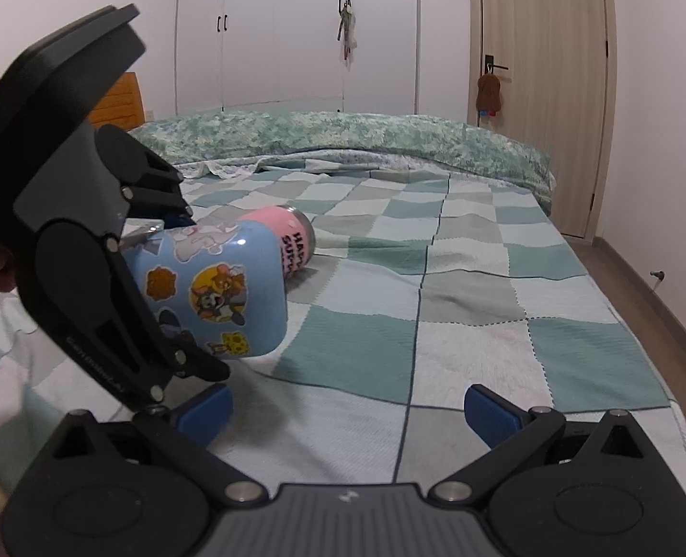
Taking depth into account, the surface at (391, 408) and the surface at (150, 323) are 0.15 metres apart.
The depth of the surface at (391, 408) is 0.22 metres.
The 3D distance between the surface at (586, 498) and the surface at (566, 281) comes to 0.37 metres.
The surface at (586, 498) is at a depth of 0.04 metres.
